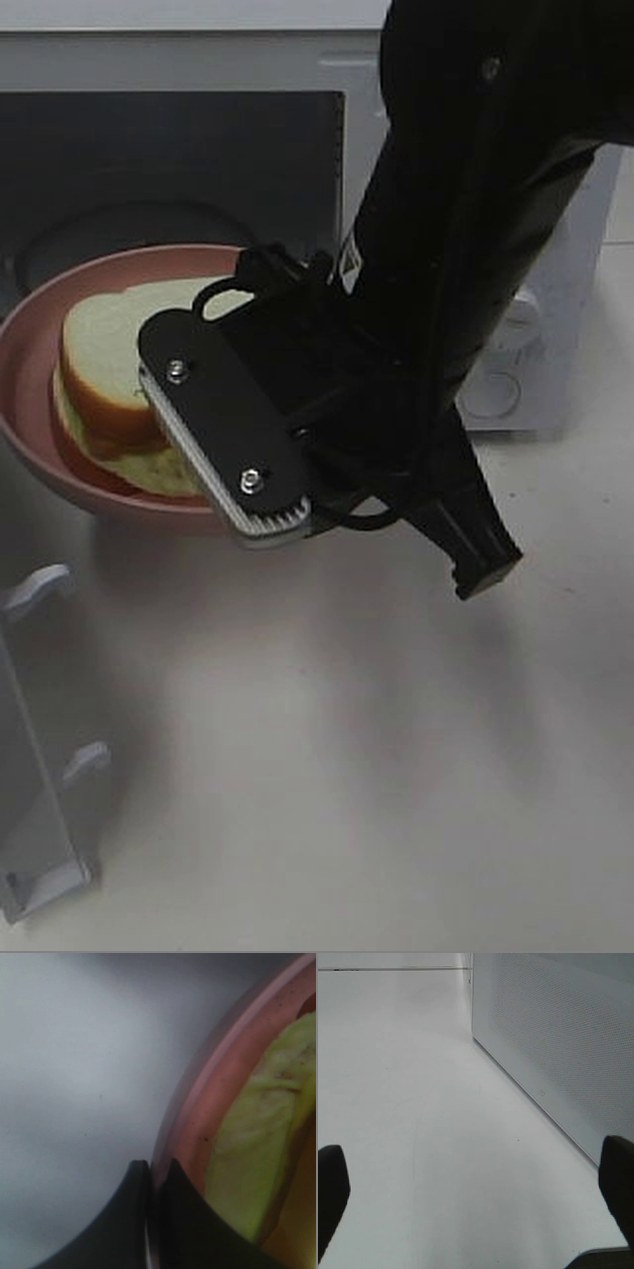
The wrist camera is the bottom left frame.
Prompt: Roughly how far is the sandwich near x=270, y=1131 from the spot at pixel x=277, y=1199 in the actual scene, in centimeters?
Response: 2.9 cm or so.

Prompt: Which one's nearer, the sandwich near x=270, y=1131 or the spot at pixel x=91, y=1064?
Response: The sandwich near x=270, y=1131 is closer.

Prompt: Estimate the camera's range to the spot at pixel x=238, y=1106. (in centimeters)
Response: That's 12.0 cm.

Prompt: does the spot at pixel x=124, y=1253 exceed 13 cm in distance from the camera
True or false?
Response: false

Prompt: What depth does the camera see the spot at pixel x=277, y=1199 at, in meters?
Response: 0.133 m.

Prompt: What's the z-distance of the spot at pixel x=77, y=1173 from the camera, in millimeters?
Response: 229 mm, roughly.

